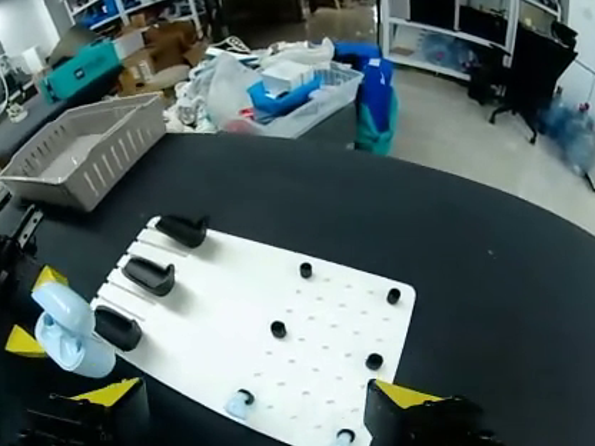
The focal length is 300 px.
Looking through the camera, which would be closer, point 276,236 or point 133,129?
point 276,236

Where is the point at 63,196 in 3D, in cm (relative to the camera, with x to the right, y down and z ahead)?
(-34.2, -5.5, 35.1)

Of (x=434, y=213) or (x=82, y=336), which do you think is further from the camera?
(x=434, y=213)

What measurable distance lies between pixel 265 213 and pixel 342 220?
0.278 feet

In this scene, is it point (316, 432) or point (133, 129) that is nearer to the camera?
point (316, 432)

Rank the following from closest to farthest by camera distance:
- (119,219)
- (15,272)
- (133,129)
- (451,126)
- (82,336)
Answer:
(82,336) → (15,272) → (119,219) → (133,129) → (451,126)

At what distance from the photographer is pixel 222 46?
1121 mm

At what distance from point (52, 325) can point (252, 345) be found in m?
0.153

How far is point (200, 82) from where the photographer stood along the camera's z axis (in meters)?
0.986

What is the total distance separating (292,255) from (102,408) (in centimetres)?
22.8

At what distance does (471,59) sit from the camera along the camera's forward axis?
216.5cm

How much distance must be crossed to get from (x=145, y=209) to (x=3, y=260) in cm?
22.3

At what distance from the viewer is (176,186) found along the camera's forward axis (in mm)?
385

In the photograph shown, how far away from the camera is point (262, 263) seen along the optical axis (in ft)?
0.914

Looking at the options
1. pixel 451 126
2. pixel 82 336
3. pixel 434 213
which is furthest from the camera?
pixel 451 126

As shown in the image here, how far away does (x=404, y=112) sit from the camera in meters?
2.032

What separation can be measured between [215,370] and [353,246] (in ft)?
0.572

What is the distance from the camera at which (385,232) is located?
30.6 cm

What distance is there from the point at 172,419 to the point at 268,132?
0.532m

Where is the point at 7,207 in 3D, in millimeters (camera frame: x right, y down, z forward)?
(-637, -71, 445)

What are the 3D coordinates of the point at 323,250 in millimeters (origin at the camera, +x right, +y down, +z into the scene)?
(26, 27, 294)

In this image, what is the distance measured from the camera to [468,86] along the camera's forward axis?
2.477 metres

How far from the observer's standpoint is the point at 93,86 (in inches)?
41.25
